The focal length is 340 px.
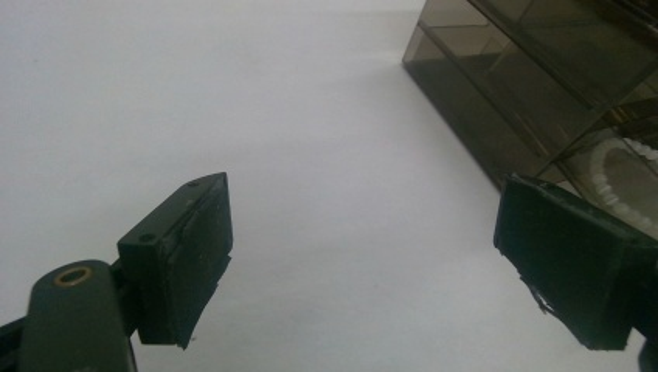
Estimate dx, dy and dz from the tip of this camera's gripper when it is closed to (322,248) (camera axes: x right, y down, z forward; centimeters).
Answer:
(-1.3, 2.8, 5.0)

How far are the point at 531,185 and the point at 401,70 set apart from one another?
200 millimetres

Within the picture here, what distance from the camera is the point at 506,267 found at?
0.175 m

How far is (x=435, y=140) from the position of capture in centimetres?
22.3

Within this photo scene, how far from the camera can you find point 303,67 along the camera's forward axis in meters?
0.243

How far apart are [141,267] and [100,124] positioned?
15.4 centimetres

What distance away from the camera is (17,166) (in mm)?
157

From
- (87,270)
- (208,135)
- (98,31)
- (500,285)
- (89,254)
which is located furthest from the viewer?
(98,31)

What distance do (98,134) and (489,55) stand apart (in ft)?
0.715

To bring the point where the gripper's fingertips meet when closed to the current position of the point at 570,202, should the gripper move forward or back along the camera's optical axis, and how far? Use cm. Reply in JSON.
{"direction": "back", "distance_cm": 3.4}

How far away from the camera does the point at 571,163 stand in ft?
0.552

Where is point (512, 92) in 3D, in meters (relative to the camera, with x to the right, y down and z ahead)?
(0.100, -0.051, 0.182)

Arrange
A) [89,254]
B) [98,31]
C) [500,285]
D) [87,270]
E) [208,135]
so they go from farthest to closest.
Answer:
1. [98,31]
2. [208,135]
3. [500,285]
4. [89,254]
5. [87,270]

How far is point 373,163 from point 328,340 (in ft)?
0.336

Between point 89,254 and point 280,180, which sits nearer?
point 89,254

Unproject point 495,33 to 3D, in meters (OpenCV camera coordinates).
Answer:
(0.091, -0.084, 0.183)

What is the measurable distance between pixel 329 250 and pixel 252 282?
0.039 meters

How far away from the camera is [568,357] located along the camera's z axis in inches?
6.02

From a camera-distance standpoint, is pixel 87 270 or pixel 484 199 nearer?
pixel 87 270

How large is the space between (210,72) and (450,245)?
0.183 m

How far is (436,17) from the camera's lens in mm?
220

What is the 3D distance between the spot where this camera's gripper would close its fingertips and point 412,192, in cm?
8.9

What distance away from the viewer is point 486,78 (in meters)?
0.195

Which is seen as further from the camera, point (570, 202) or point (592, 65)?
point (592, 65)

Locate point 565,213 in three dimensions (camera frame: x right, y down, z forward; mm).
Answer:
(53, 6, 76)

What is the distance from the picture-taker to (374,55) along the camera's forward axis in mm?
270

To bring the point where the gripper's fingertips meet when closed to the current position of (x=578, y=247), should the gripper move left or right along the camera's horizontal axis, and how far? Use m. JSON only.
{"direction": "right", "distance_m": 0.044}
